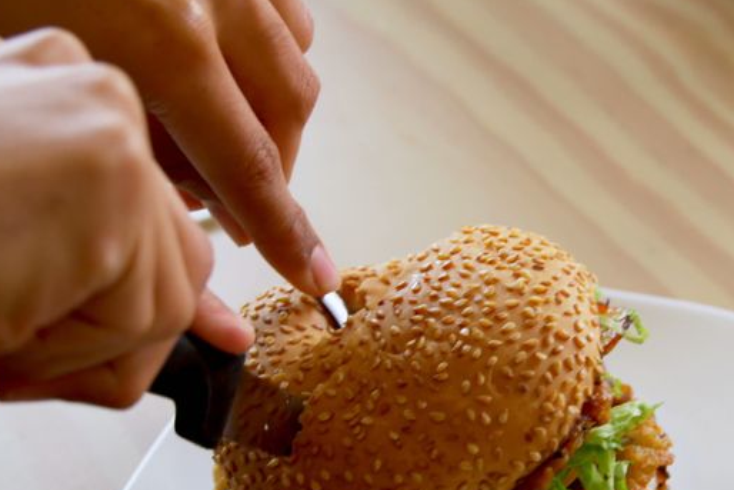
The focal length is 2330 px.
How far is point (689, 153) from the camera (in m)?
0.731
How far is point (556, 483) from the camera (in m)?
0.576
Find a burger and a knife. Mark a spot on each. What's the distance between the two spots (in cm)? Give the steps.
Burger: pixel (447, 452), depth ≈ 55.5 cm
Knife: pixel (230, 395), depth ≈ 54.2 cm
Offset across the image ≈ 5.2 cm
Depth offset = 55.5 − 54.2 = 1.3 cm
Straight-line distance = √(offset across the image² + depth offset²) = √(5.2² + 1.3²) = 5.4 cm
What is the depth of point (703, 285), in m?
0.683
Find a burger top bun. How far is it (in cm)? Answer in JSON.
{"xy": [417, 387], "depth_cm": 56.0}
